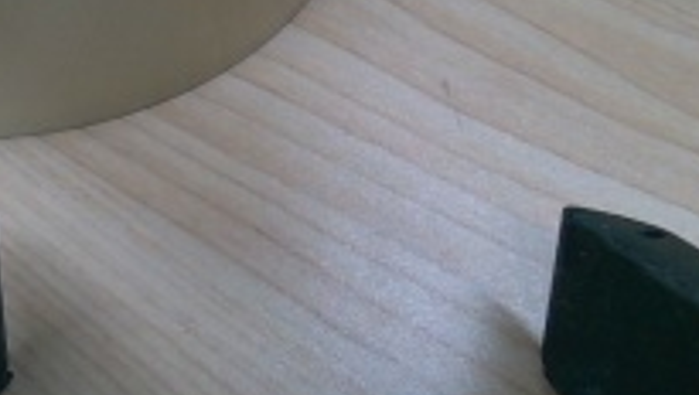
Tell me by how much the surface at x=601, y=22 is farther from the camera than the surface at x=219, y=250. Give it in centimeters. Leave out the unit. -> 3.5
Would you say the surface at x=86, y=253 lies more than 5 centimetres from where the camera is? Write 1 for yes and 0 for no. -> 1
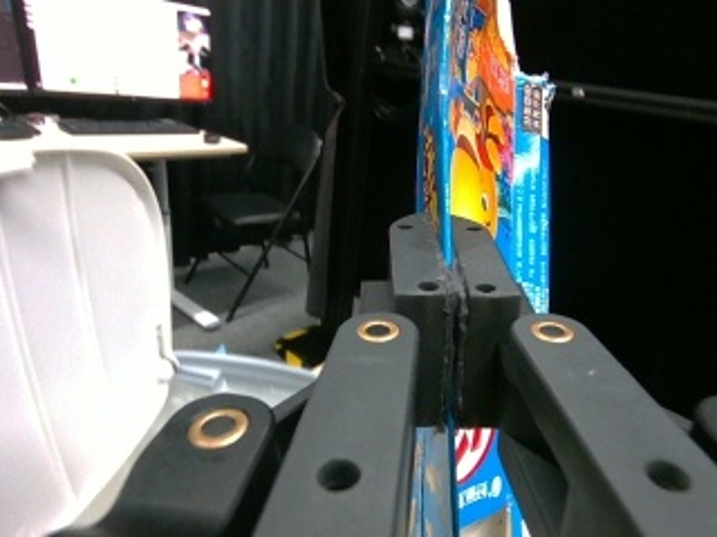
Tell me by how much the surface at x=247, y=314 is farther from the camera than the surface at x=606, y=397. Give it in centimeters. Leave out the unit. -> 209.3
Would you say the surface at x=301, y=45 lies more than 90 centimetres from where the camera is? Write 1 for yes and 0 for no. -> 1
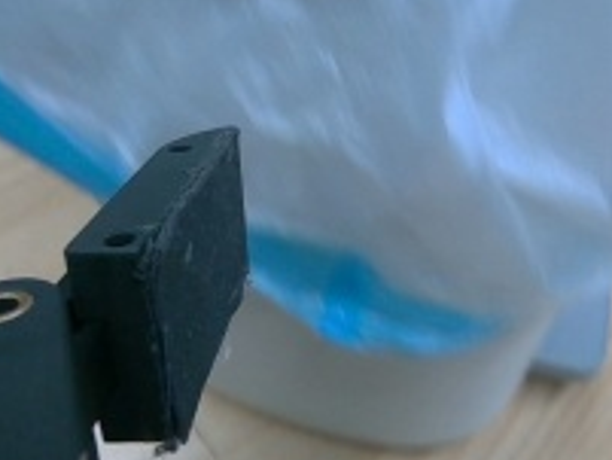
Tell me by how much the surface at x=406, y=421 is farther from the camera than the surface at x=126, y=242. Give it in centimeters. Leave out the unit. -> 18.7
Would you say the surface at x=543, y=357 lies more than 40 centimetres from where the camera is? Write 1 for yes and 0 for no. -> 0
